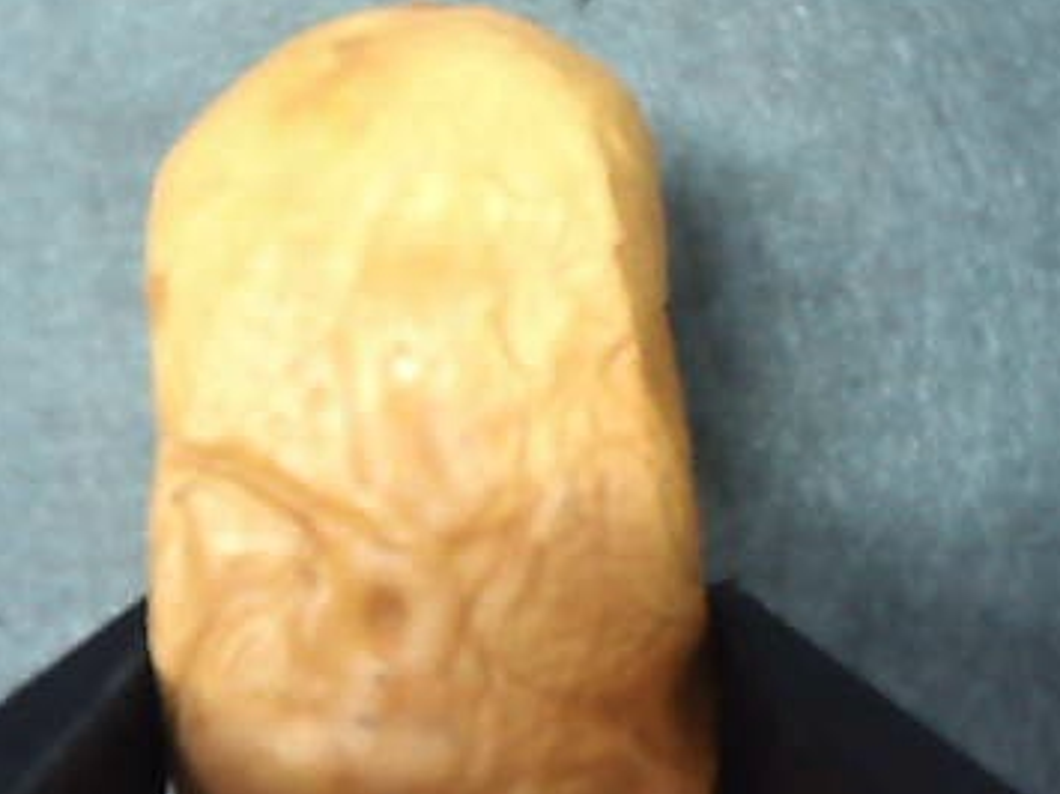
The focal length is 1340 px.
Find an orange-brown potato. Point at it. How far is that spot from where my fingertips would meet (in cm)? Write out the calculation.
Where the fingertips would meet: at (446, 634), depth ~ 12.3 cm
Orange-brown potato: at (416, 467), depth ~ 9.7 cm
Forward = object depth - fingertip depth = 9.7 - 12.3 = -2.6 cm
Right of the fingertips ~ -0.2 cm
Down from the fingertips ~ -1.8 cm
Distance = sqrt(forward**2 + right**2 + down**2) = sqrt((-2.6)**2 + (-0.2)**2 + (-1.8)**2) = 3.2 cm
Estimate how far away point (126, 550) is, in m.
0.150
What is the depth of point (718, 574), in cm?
14.9
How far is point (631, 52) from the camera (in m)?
0.156
